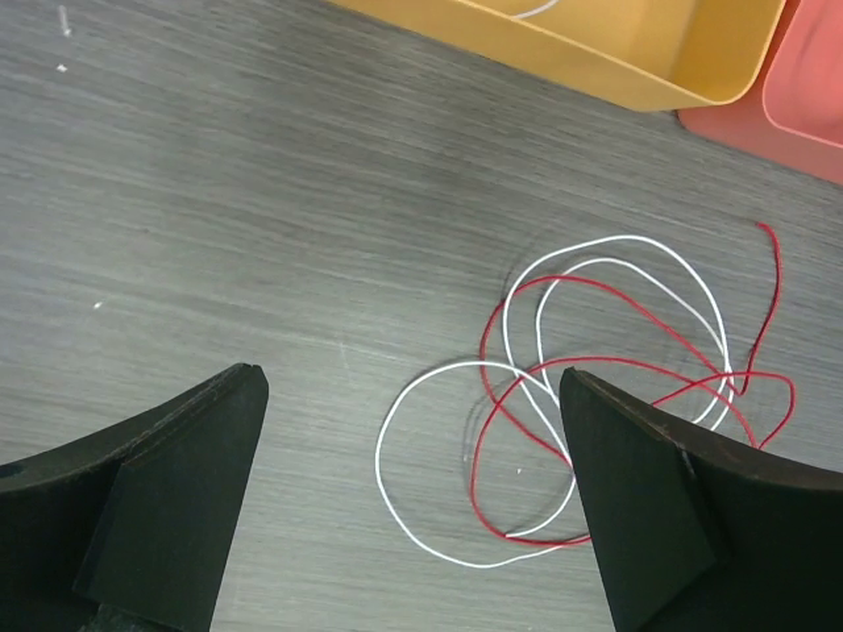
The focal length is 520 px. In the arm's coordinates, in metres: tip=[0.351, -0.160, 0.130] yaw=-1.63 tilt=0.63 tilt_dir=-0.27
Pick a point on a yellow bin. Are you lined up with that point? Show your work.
Yellow bin: at (646, 55)
Going straight down, the gripper lands at: (377, 296)
Gap right in the picture ~ 0.126 m
Gap up in the picture ~ 0.114 m
Picture right, in the arm's axes = (cos(yaw), sin(yaw)) = (cos(-1.63), sin(-1.63)) = (-0.059, -0.998)
Picture up, in the arm's axes = (-sin(yaw), cos(yaw)) = (0.998, -0.059)
Move = gap right * picture right + gap up * picture up = 0.126 * (-0.059, -0.998) + 0.114 * (0.998, -0.059) = (0.106, -0.132) m
Target = tip + move = (0.351, -0.160) + (0.106, -0.132) = (0.457, -0.292) m
Length of the move = sqrt(0.106**2 + (-0.132)**2) = 0.169 m
Lined up (within 0.02 m)? 0.169 >= 0.02, so no
